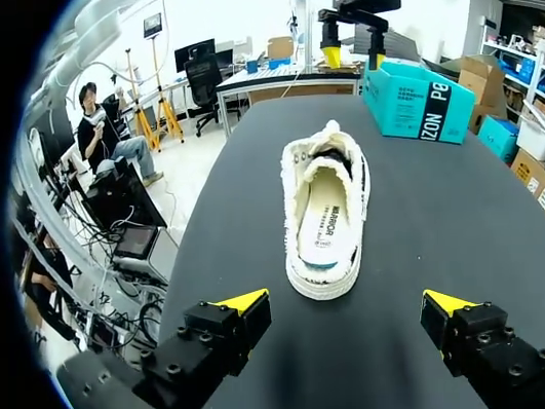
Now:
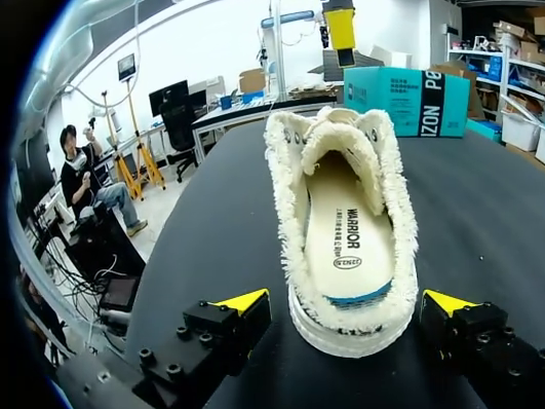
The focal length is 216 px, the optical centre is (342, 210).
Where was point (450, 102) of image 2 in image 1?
[453, 112]
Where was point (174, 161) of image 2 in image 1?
[195, 115]
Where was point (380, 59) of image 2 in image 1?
[413, 39]
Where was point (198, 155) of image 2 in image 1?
[220, 115]
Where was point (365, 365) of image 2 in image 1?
[322, 303]
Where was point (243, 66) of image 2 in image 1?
[272, 33]
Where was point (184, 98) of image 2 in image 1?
[210, 57]
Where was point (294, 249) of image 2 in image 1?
[291, 235]
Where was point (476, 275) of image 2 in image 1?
[411, 267]
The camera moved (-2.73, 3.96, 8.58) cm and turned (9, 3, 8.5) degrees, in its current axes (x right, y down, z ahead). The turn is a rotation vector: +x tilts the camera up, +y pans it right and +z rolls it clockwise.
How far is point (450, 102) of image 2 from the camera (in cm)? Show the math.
Match in image 1: (453, 112)
Lens distortion: too large to triangulate
Depth ≈ 38.4 cm
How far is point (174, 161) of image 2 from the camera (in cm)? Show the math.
Match in image 1: (195, 115)
Lens distortion: too large to triangulate
Depth ≈ 264.4 cm
